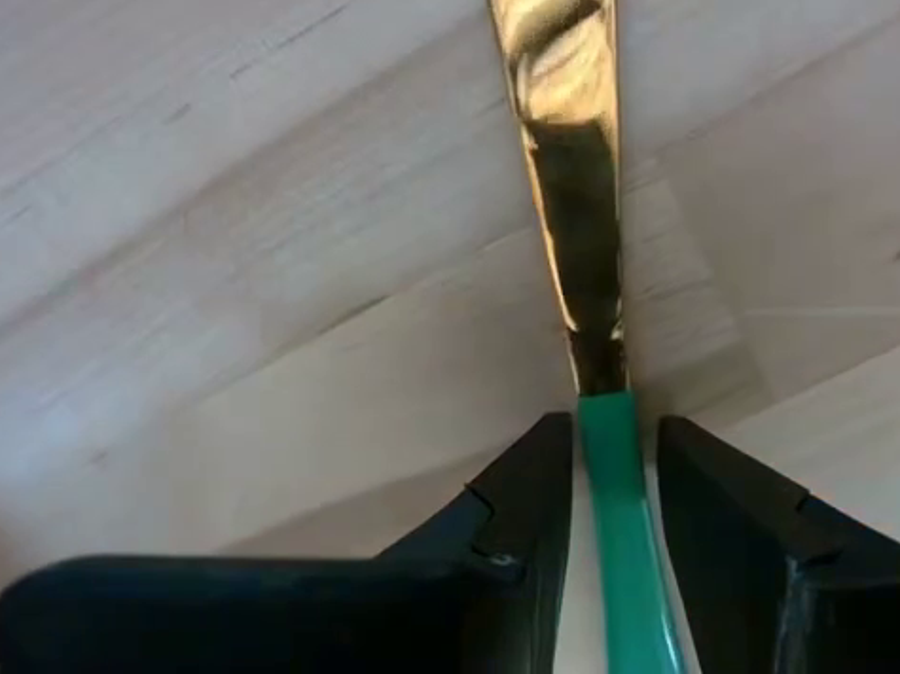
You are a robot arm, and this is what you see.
Operator: Across and up/down, how far is the gold blade at pixel column 567, row 163 from where the TCP is pointing?
a) 6 millimetres left, 49 millimetres up
b) 6 millimetres left, 49 millimetres down
Robot: a
